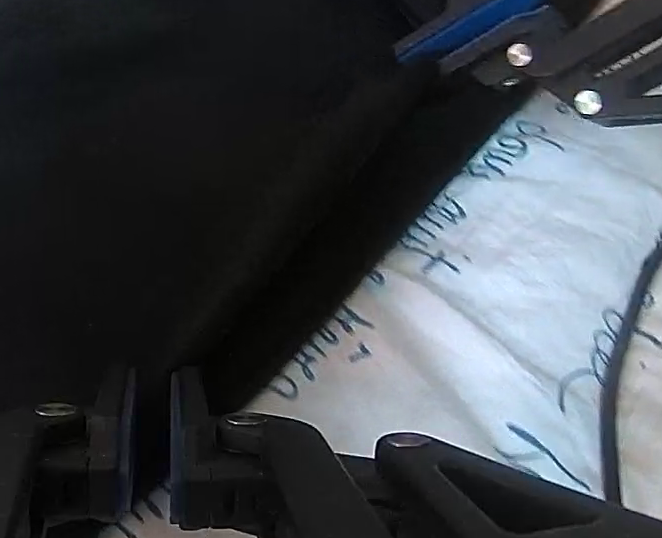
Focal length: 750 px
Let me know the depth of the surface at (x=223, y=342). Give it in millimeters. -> 170
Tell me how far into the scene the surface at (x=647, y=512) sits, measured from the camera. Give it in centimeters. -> 16.5
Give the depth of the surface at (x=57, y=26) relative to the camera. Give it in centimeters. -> 22.3
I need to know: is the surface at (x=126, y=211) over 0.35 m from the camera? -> No
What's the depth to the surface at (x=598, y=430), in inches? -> 7.1
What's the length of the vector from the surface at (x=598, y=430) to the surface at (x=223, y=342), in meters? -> 0.098
